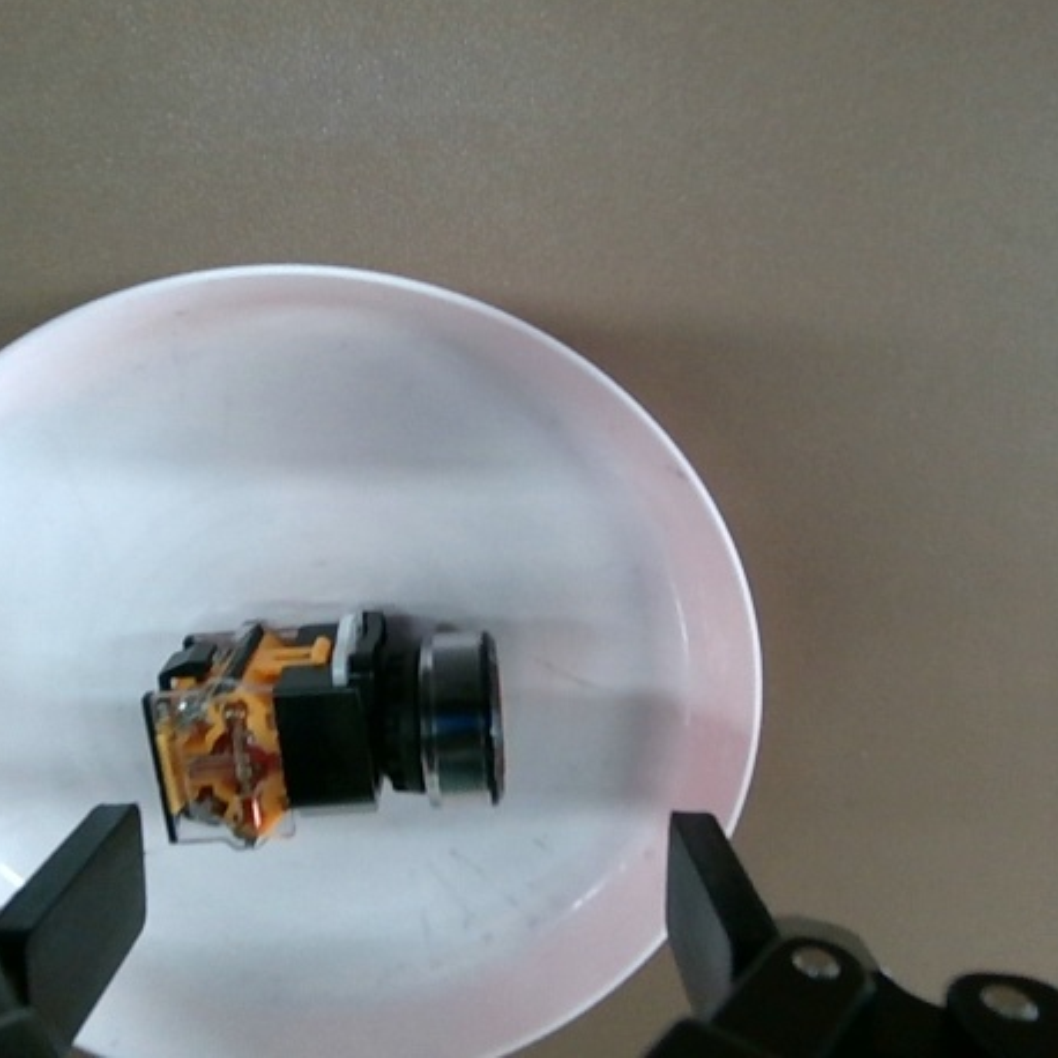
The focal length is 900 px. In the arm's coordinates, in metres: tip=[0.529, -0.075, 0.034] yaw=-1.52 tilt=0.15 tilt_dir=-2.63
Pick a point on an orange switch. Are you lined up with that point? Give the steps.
Orange switch: pixel (317, 724)
Going straight down, the gripper lands at: (412, 793)
Error right in the image ~ -0.017 m
Error up in the image ~ 0.017 m
Image right, in the arm's axes = (cos(yaw), sin(yaw)) = (cos(-1.52), sin(-1.52)) = (0.051, -0.999)
Image up, in the arm's axes = (-sin(yaw), cos(yaw)) = (0.999, 0.051)
Move = error right * image right + error up * image up = -0.017 * (0.051, -0.999) + 0.017 * (0.999, 0.051) = (0.016, 0.018) m
Goal = tip + move = (0.529, -0.075) + (0.016, 0.018) = (0.545, -0.057) m
Distance to move = sqrt(0.016**2 + 0.018**2) = 0.024 m
Lined up (within 0.02 m)? 0.024 >= 0.02, so no
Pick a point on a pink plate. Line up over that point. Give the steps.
Pink plate: pixel (192, 481)
Going straight down, the gripper lands at: (412, 793)
Error right in the image ~ -0.042 m
Error up in the image ~ 0.059 m
Image right, in the arm's axes = (cos(yaw), sin(yaw)) = (cos(-1.52), sin(-1.52)) = (0.051, -0.999)
Image up, in the arm's axes = (-sin(yaw), cos(yaw)) = (0.999, 0.051)
Move = error right * image right + error up * image up = -0.042 * (0.051, -0.999) + 0.059 * (0.999, 0.051) = (0.057, 0.045) m
Goal = tip + move = (0.529, -0.075) + (0.057, 0.045) = (0.586, -0.030) m
Distance to move = sqrt(0.057**2 + 0.045**2) = 0.073 m
Lined up before moving (within 0.02 m)? 0.073 >= 0.02, so no
